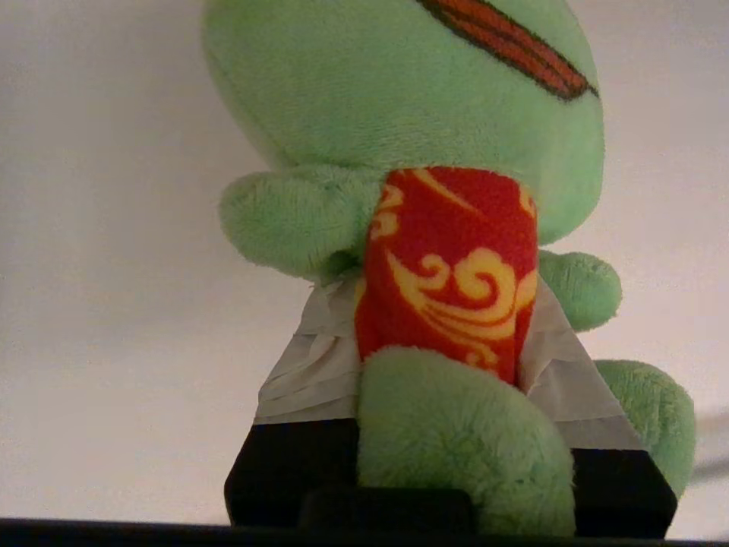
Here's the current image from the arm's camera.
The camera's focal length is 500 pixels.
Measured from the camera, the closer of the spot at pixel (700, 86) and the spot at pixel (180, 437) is the spot at pixel (180, 437).
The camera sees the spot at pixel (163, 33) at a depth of 31 centimetres.
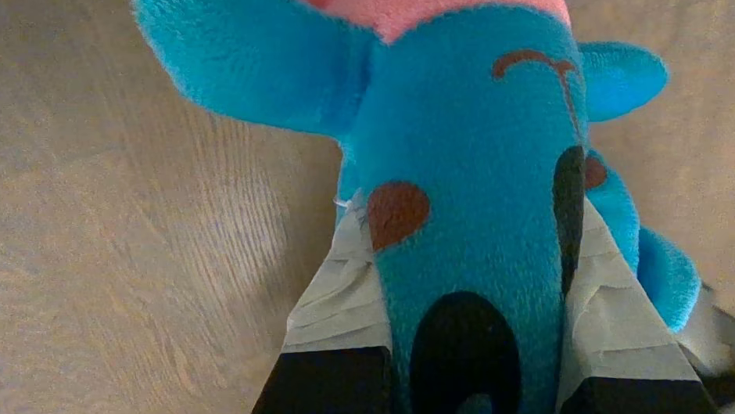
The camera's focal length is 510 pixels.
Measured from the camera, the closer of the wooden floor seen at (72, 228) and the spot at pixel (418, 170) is the spot at pixel (418, 170).
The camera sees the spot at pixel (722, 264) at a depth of 85 centimetres.
